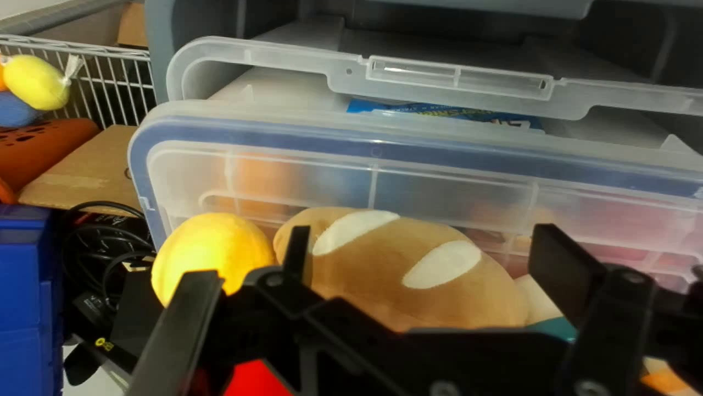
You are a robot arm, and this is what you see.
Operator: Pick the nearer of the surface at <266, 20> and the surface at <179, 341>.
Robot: The surface at <179, 341>.
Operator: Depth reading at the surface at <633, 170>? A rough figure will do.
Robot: 0.21 m.
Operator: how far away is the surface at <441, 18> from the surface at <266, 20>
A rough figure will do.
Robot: 0.20 m.
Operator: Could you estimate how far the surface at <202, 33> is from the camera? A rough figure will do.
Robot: 0.30 m.
